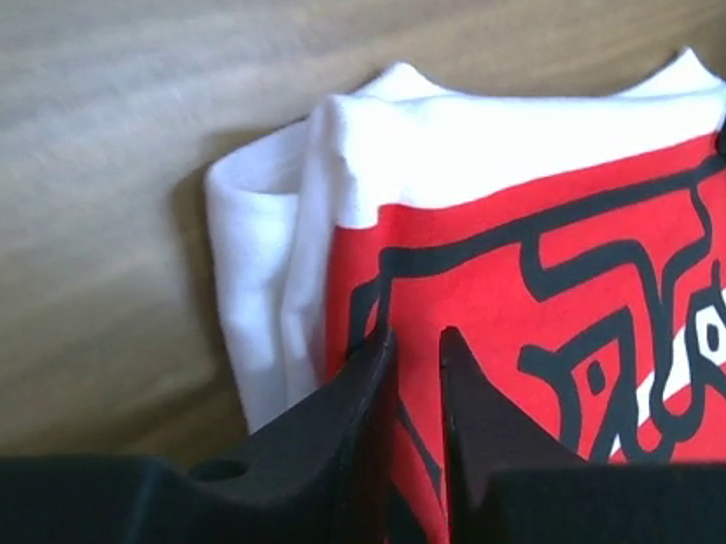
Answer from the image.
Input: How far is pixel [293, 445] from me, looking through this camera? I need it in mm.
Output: Approx. 86mm.
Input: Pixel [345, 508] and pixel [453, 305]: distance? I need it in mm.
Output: Approx. 83mm.
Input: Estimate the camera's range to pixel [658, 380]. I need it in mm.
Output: Approx. 205mm.
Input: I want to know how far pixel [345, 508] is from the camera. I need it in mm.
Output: Approx. 80mm.
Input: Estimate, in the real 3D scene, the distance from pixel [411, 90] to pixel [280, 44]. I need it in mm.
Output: Approx. 33mm.
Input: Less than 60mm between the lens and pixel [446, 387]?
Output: No.
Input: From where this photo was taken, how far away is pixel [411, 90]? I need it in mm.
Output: Approx. 159mm.
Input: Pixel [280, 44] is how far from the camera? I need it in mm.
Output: Approx. 142mm.
